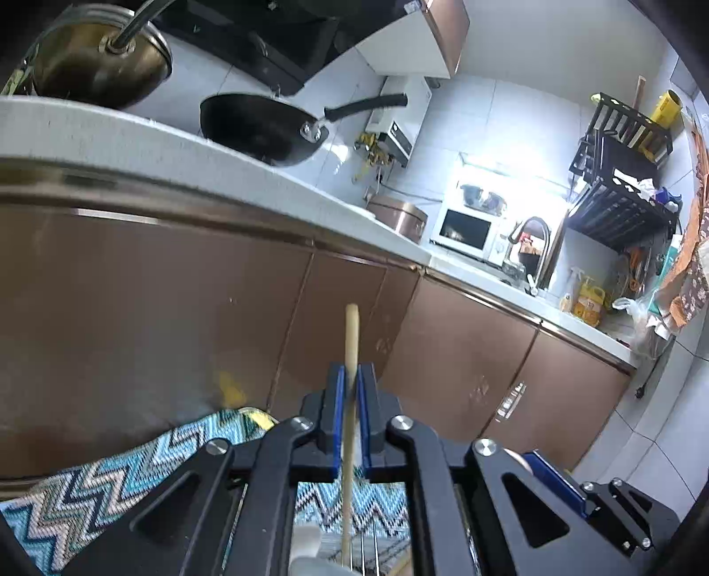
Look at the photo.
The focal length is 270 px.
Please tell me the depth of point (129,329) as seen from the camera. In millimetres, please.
199 mm
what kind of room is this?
kitchen
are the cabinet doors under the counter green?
no
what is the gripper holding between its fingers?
a long, thin wooden stick is between the gripper's fingers.
